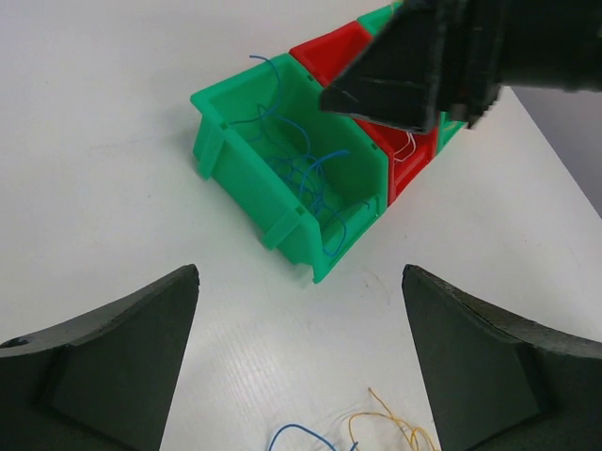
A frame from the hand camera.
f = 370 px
[request] Compute the norm of the vector from the spot at pixel <443, 106> to the spot at pixel <507, 57>. In centimetres, please. Leave out the unit.
[reply] 3.6
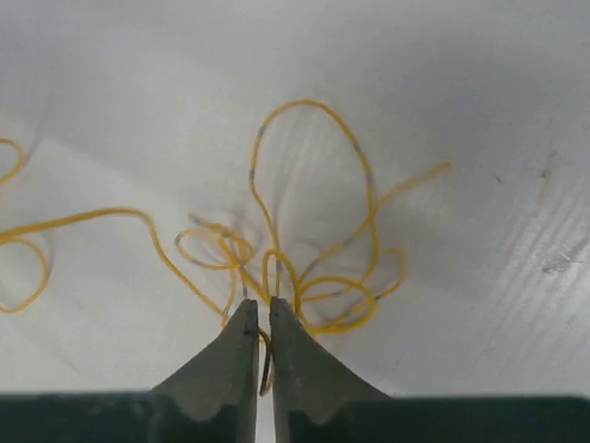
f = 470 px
[request] Compute the norm of the vector from the spot at pixel <446, 152> to the spot at pixel <301, 1>. In centimetres, please. Leave out the unit.
[reply] 7.3
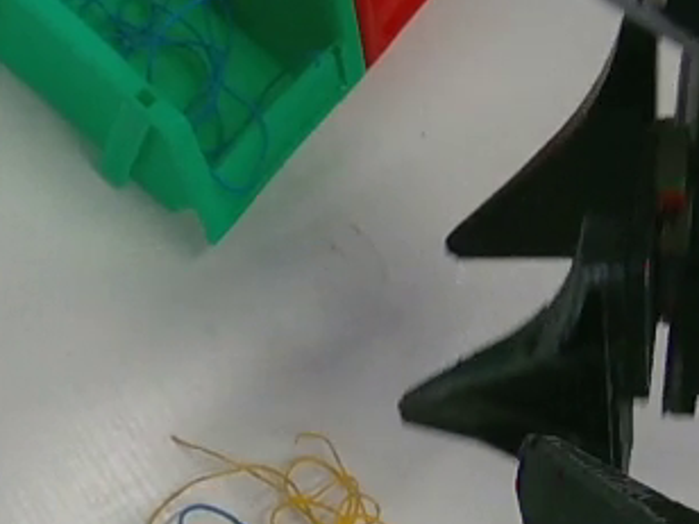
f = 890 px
[request] Compute the norm of the vector from the spot at pixel <607, 212> to the spot at pixel <586, 196>. In centimetres, please. Leave out the unit.
[reply] 1.0
